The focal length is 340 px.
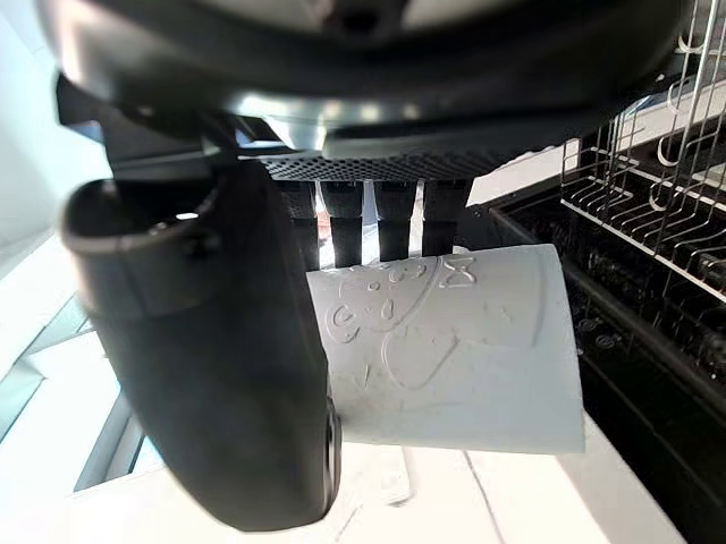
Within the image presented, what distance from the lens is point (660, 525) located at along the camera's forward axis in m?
0.199

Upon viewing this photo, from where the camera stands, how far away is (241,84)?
0.042m

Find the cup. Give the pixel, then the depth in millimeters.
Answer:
[453,353], 100 millimeters

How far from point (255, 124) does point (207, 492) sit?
0.073 meters

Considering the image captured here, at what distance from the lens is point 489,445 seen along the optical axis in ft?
0.323

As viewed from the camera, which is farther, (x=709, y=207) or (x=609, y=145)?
(x=609, y=145)

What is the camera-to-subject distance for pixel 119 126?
0.151ft

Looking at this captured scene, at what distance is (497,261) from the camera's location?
11.6 cm

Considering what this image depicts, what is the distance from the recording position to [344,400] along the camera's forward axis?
10.5 centimetres

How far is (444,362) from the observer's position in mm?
100

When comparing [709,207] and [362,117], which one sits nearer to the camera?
[362,117]

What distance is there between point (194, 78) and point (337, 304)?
3.39 inches

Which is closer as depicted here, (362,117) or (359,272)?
(362,117)

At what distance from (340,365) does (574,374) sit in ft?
0.216

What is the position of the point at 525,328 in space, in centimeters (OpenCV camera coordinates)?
(4.4, 1.4, 9.6)

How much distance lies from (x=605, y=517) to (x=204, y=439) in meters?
0.251

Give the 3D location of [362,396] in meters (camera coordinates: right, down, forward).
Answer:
(-0.002, 0.036, 0.104)

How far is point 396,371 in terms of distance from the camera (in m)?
0.103
